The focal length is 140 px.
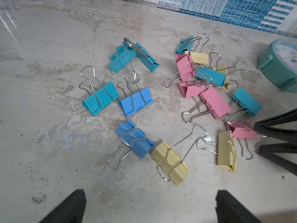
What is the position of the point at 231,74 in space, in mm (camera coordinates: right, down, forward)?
(179, -75, 308)

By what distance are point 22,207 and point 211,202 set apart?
21.1cm

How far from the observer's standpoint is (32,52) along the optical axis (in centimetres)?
24.6

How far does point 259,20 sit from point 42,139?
0.620m

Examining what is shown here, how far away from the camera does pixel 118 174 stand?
0.179 m

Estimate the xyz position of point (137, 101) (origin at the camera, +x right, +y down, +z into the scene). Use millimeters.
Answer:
(-16, -14, 222)

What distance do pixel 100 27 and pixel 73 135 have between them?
0.224m

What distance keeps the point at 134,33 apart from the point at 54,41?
0.154m

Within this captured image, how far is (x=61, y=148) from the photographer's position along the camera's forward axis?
0.182m

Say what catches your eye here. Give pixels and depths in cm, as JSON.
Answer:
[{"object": "blue clip", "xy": [134, 138], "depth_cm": 18.6}]

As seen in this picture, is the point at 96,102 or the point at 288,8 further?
the point at 288,8

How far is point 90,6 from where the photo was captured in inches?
13.26

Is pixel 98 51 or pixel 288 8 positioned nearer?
pixel 98 51

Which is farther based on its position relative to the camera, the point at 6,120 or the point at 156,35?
the point at 156,35

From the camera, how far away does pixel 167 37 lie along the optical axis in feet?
1.084

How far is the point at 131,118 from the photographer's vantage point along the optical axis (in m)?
0.218

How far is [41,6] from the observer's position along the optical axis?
0.307m

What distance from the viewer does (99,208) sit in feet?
0.521
